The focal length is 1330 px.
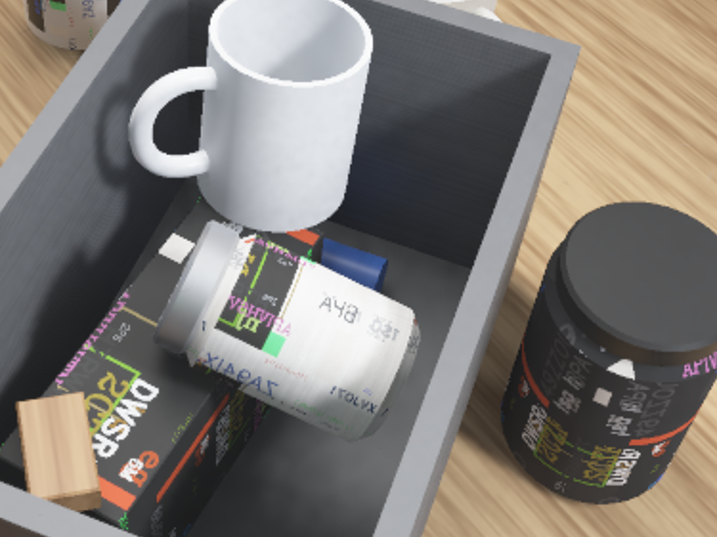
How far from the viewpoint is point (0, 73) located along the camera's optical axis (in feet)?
2.576

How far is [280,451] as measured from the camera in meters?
0.650

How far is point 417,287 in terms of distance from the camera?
71.7 centimetres

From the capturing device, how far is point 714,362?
568 millimetres

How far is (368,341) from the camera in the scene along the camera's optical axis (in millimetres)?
526

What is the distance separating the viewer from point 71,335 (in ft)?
2.119

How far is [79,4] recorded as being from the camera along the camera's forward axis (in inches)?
30.13

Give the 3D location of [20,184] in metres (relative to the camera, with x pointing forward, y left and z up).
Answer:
(0.520, 0.134, 0.033)

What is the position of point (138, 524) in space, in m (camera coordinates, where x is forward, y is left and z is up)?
(0.540, 0.088, -0.102)

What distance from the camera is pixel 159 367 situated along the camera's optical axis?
0.558m

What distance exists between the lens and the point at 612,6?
872 millimetres
